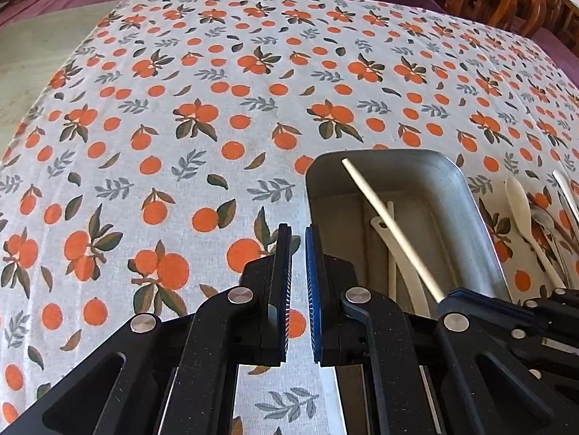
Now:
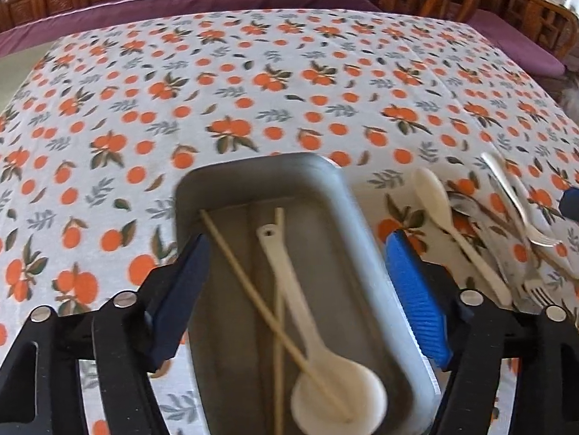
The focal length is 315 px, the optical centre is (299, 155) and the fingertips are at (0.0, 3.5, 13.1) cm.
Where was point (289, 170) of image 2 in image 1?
[408, 165]
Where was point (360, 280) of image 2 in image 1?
[466, 279]
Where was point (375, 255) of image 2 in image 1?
[493, 258]
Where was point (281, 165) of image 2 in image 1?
[402, 159]
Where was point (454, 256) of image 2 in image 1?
[532, 264]
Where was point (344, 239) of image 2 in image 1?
[452, 238]
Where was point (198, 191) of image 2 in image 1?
[319, 177]
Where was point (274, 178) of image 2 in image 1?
[392, 171]
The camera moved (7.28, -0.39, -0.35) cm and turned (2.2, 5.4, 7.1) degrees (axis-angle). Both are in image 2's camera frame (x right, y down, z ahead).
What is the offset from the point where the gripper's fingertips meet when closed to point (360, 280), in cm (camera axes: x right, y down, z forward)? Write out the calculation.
In image 1: (466, 279)
Lens distortion: too large to triangulate
Estimated depth: about 21.9 cm
Right of the camera: about 4.6 cm
Down from the camera: about 9.3 cm
From the fingertips = (right, down, depth) - fingertips = (4.6, 9.3, 21.9) - (0.0, 3.5, 13.1) = (4.6, 5.8, 8.8) cm
Between the fingers? no
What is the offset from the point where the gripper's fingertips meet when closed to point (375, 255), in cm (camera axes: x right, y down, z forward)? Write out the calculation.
In image 1: (493, 258)
Lens distortion: too large to triangulate
Estimated depth: about 18.7 cm
Right of the camera: about 4.8 cm
Down from the camera: about 6.3 cm
From the fingertips = (right, down, depth) - fingertips = (4.8, 6.3, 18.7) - (0.0, 3.5, 13.1) = (4.8, 2.8, 5.6) cm
Between the fingers? no
